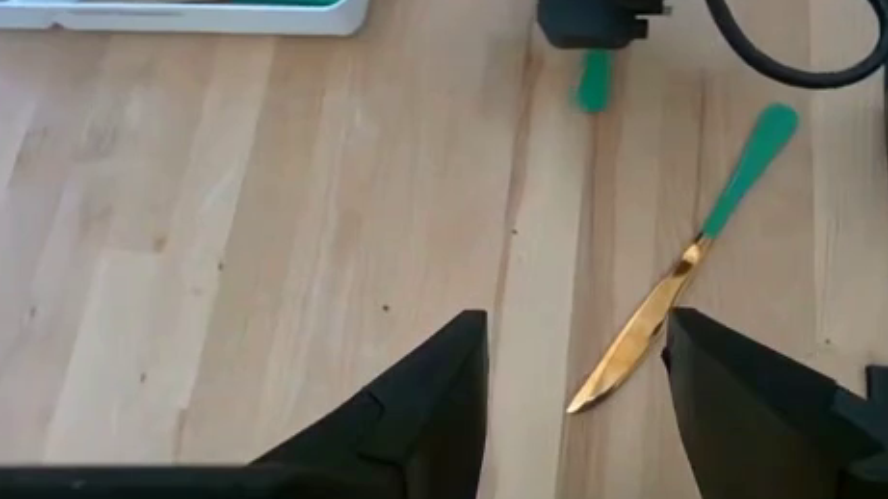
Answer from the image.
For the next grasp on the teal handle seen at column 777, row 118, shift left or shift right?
Hmm, right.
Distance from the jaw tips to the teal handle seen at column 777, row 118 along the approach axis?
30.0 centimetres from the fingertips.
